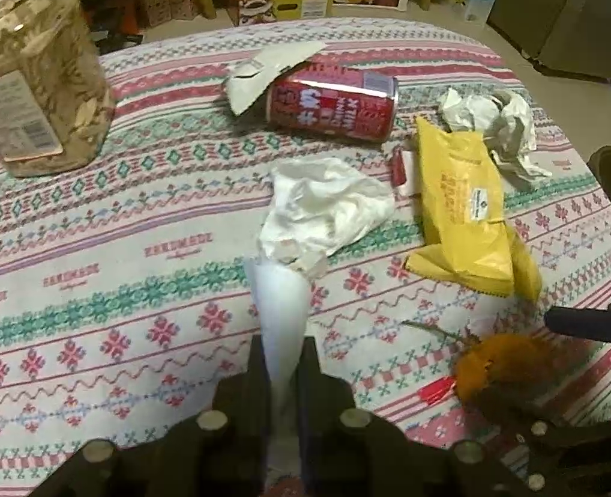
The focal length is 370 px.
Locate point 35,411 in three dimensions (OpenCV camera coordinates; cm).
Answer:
(-14.5, 8.8, 14.5)

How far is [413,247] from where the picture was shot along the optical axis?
0.22 meters

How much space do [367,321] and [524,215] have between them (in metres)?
0.16

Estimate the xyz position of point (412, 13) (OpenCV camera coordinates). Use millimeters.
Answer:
(372, -792, 1032)

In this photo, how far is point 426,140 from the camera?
0.23 metres

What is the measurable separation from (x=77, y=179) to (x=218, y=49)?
17.3 cm

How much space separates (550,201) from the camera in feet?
0.85

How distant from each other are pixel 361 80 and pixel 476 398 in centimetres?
20.1

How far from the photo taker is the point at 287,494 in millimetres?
148

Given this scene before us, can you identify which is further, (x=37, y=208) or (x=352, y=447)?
(x=37, y=208)

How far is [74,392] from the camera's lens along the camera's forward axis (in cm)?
15.5

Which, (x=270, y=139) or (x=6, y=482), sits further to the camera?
(x=270, y=139)

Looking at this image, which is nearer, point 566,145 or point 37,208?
point 37,208

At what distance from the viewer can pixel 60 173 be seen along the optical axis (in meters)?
0.22

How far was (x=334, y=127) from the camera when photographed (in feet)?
0.78

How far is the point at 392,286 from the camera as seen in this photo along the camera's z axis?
210 millimetres
